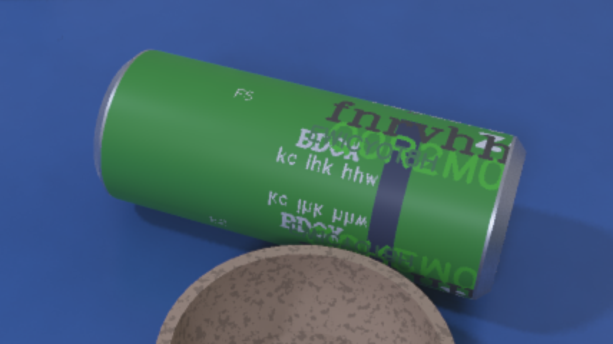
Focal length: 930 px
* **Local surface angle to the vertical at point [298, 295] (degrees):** 29
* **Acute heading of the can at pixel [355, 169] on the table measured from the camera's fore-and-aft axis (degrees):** 73
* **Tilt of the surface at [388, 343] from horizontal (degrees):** 51
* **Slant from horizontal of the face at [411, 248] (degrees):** 82
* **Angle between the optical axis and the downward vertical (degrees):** 48
